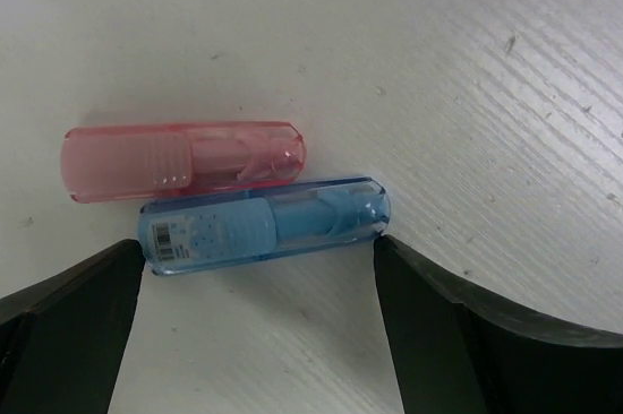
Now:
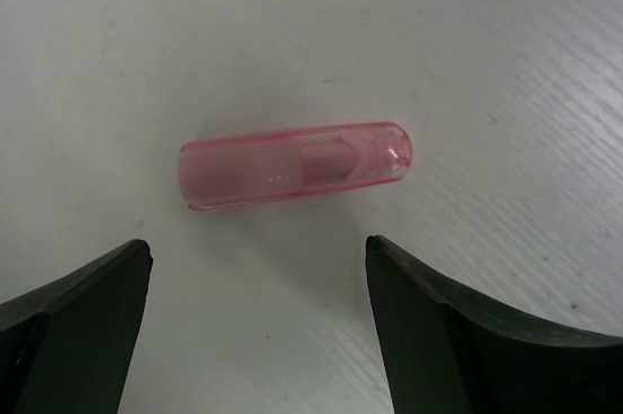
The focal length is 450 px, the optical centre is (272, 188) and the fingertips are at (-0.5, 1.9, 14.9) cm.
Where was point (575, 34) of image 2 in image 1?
[455, 2]
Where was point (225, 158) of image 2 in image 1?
[110, 148]
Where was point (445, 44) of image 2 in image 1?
[331, 15]
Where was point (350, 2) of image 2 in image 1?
out of view
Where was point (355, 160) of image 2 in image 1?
[247, 157]
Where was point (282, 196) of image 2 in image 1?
[171, 192]
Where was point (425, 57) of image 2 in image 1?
[311, 29]
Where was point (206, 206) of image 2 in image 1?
[92, 198]
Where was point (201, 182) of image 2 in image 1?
[86, 172]
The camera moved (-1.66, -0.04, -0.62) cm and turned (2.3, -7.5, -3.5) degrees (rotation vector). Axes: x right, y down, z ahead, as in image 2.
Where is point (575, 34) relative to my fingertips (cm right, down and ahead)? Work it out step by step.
In image 1: (455, 2)
Lens distortion: too large to triangulate
Estimated depth ≈ 13.4 cm
Right of the camera ≈ 9.2 cm
Down from the camera ≈ -4.7 cm
Offset = (right, down, depth) - fingertips = (9.2, -4.7, 13.4) - (-0.5, 1.9, 14.9) = (9.7, -6.6, -1.5) cm
Would the fingertips close on that exact spot? no
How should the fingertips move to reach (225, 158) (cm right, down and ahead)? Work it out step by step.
In image 1: (110, 148)
Lens distortion: small
With the camera's turn undone = (110, 148) rotated by (-2.3, 7.5, 3.5) degrees = (176, 160)
Shift in x = 176 - 225 = -49 px
Pixels from centre = 176 - 272 = -96 px
Depth = (focal length * move right - pixels from centre * move ahead) / shift = (450 * (-1.66) - (-96) * (-0.62)) / (-49) = (-747 - 59.52) / (-49) = -806.52 / (-49) = 16.5 cm
Right of the camera = (x - centre x) * depth / focal length = (225 - 272) * 16.5 / 450 = -1.7 cm
Down from the camera = (y - centre y) * depth / focal length = (158 - 188) * 16.5 / 450 = -1.1 cm
Offset = (right, down, depth) - fingertips = (-1.7, -1.1, 16.5) - (-0.5, 1.9, 14.9) = (-1.2, -3.0, 1.6) cm
Would the fingertips close on that exact spot? no
